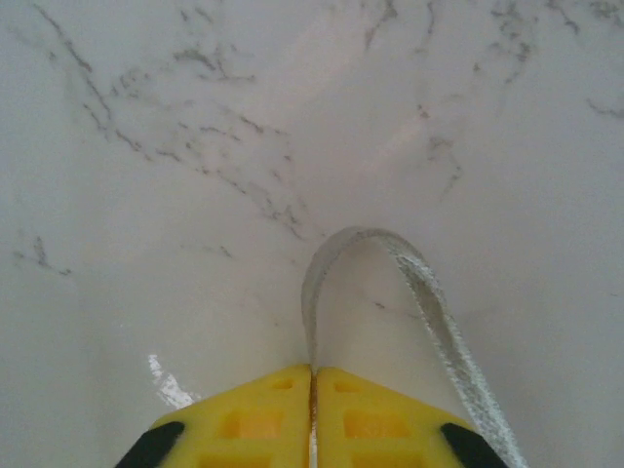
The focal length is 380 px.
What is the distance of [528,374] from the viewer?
93 millimetres

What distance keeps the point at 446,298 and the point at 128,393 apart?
8.2 centimetres

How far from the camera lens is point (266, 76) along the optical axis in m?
0.091

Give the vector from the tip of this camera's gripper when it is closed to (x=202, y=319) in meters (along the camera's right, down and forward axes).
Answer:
(-0.027, -0.016, 0.001)

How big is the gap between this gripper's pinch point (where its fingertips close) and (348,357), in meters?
0.011

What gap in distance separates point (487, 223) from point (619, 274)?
0.034 metres

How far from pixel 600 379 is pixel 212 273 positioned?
0.098 meters

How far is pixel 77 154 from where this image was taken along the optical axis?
9.3 centimetres

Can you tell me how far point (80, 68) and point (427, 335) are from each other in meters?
0.106

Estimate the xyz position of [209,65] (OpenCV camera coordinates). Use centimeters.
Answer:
(-2.4, -4.1, 9.1)

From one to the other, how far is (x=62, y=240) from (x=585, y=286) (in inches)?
5.03

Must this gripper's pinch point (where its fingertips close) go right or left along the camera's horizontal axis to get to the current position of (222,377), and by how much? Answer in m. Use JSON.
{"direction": "left", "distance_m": 0.023}

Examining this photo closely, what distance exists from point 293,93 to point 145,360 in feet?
0.245

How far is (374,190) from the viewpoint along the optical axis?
0.091 metres

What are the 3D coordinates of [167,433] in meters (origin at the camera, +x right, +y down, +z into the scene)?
(-0.023, 0.032, 0.062)

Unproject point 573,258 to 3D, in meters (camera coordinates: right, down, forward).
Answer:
(0.063, 0.005, 0.091)

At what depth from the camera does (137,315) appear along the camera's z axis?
0.310ft

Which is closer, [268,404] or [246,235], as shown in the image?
[268,404]

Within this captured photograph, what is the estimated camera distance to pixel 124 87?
91mm

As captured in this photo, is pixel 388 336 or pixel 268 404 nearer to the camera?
pixel 268 404

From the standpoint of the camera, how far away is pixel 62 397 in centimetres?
9.6

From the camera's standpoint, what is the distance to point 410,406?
71 mm

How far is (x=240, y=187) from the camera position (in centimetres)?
9.2
